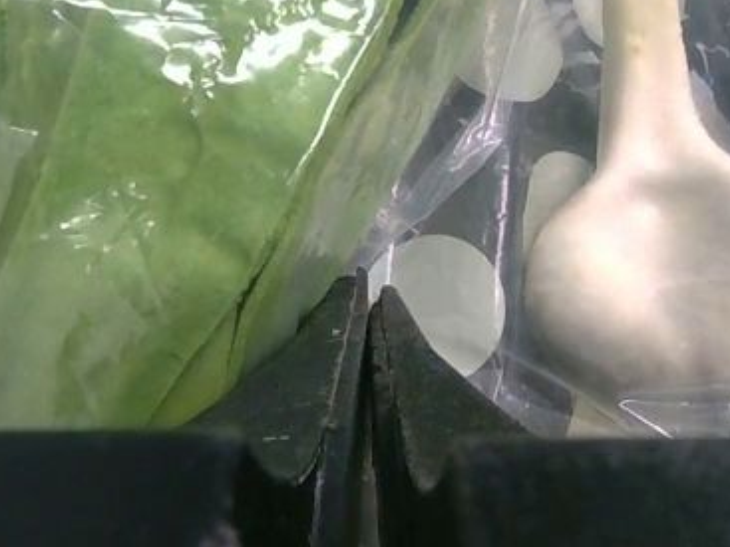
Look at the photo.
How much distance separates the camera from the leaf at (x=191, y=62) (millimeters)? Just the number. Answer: 110
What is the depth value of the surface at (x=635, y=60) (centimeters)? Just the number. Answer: 14.8
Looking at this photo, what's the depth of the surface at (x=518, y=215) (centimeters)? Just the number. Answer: 15.7
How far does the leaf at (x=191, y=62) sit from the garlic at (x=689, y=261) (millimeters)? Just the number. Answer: 97
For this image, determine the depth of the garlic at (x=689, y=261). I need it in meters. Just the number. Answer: 0.146
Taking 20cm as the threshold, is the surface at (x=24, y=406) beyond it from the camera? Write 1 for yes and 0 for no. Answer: 0
